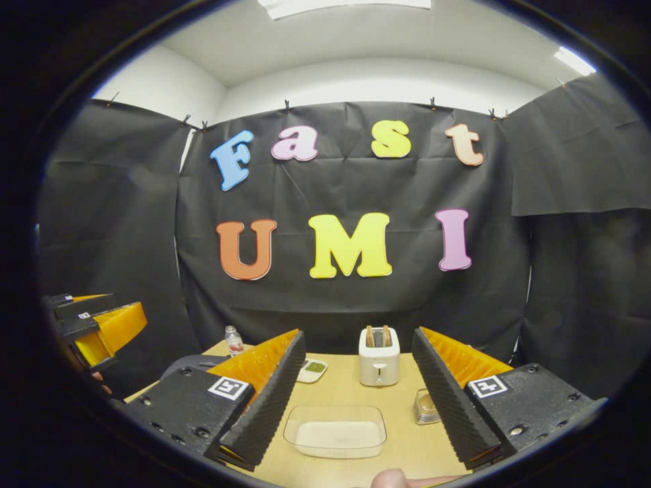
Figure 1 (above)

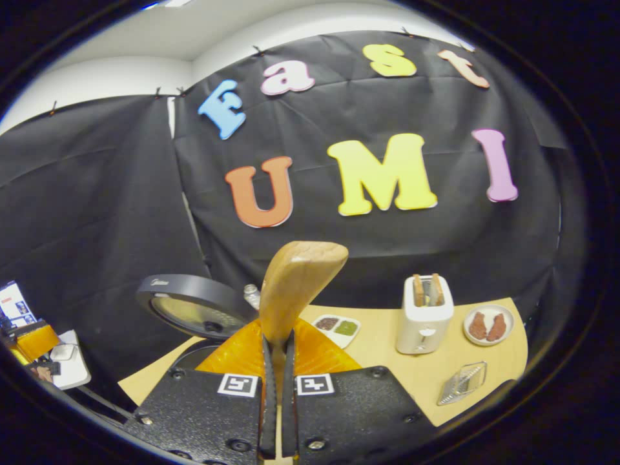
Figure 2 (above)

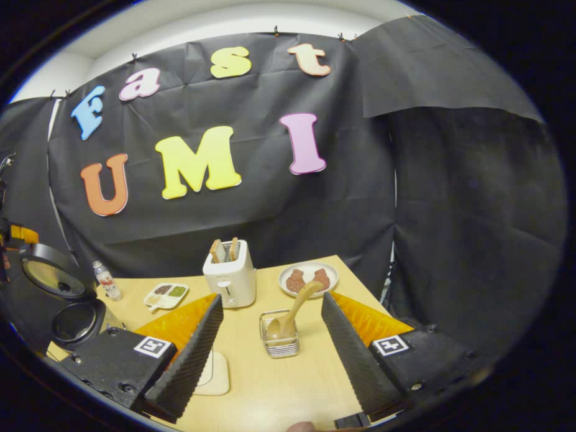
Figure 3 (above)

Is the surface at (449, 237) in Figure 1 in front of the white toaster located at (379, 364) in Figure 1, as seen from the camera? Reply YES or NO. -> NO
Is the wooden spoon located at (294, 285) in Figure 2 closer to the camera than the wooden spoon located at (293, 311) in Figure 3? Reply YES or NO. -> YES
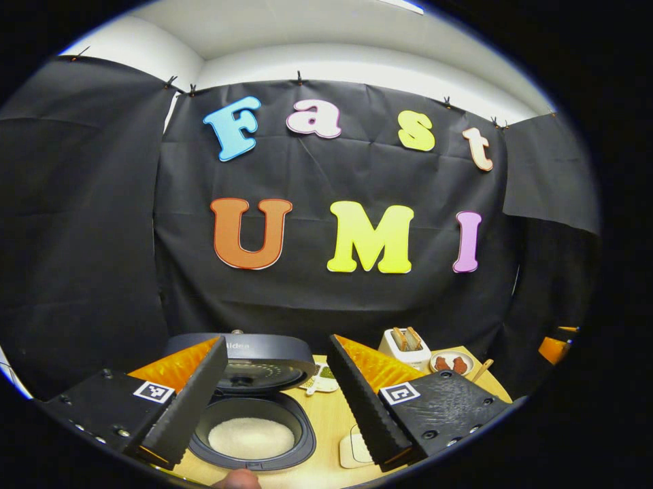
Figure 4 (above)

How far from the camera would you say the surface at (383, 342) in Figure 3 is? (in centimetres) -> 6.6 cm
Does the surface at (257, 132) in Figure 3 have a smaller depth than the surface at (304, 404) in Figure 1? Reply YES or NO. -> NO
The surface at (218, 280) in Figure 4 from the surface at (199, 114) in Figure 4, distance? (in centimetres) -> 87.3 cm
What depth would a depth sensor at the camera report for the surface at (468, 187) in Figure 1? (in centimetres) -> 88.6 cm
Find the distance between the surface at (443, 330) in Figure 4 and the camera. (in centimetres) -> 77.4 cm
